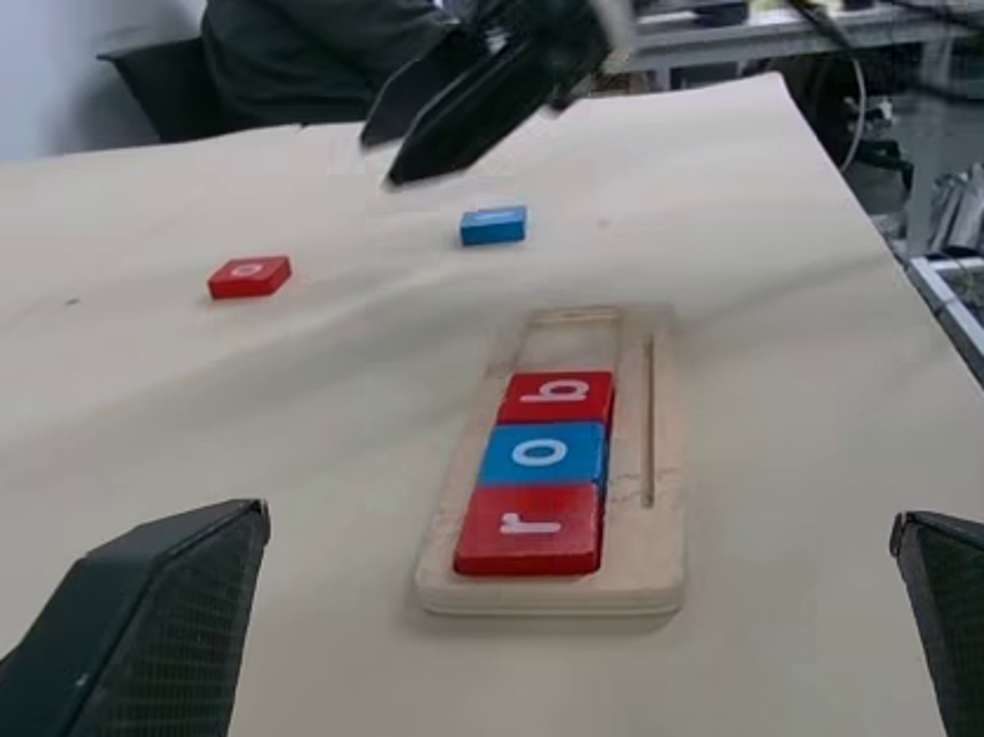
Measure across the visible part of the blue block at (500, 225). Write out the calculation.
Real size: about 3.0 cm
Endpoints: (459, 229), (527, 223)
Size in pixels = sqrt((527 - 459)^2 + (229 - 223)^2) = 68 px
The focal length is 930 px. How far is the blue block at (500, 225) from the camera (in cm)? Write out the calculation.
Depth = focal length * real size / size in pixels = 930 * 3.0 / 68 = 41.0 cm
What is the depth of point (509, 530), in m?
0.20
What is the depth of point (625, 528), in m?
0.20
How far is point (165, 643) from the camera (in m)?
0.07
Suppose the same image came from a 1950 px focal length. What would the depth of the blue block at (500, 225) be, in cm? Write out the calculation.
Depth = focal length * real size / size in pixels = 1950 * 3.0 / 68 = 86.0 cm
